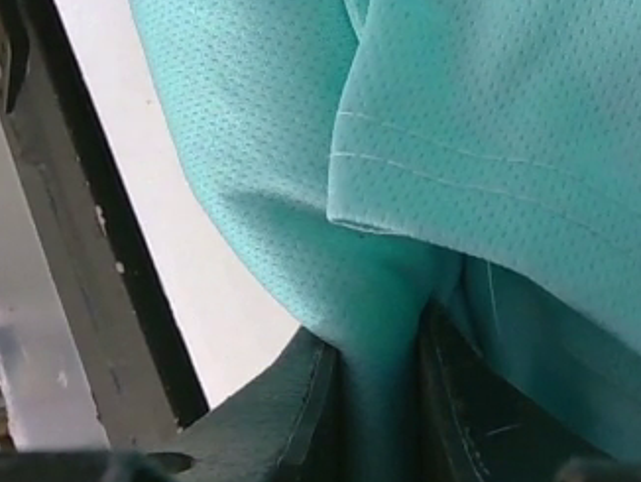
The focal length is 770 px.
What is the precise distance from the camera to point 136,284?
0.351 m

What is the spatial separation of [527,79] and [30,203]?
1.385 feet

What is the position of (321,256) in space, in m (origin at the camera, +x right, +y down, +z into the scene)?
(0.000, 0.002, 0.122)

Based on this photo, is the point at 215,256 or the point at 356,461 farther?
the point at 215,256

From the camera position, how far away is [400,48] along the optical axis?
0.110 m

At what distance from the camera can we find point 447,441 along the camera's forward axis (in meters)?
0.082

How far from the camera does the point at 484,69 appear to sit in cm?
10.7

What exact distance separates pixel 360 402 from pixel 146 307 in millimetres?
242

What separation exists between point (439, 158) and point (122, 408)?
0.330m

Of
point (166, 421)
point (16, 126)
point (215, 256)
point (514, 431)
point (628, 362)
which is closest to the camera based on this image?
point (514, 431)

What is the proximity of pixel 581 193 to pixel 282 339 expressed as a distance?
14.5cm

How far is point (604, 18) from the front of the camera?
0.098 m

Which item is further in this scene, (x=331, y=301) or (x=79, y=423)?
(x=79, y=423)

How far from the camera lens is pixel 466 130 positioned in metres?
0.105

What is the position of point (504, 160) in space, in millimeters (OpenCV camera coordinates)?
(25, -11, 103)

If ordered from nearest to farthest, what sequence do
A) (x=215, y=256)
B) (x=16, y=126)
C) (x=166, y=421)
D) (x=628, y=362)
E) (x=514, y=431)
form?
(x=514, y=431) → (x=628, y=362) → (x=215, y=256) → (x=166, y=421) → (x=16, y=126)

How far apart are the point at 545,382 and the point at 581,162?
0.144ft

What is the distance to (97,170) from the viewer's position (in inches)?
14.27

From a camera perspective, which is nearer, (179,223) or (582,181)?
(582,181)

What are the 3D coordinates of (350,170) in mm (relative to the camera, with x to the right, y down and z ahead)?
(4, -10, 104)

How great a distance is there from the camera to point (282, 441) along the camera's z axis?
82 mm

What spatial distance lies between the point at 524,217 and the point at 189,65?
6.1cm

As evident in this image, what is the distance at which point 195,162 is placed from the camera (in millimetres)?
131
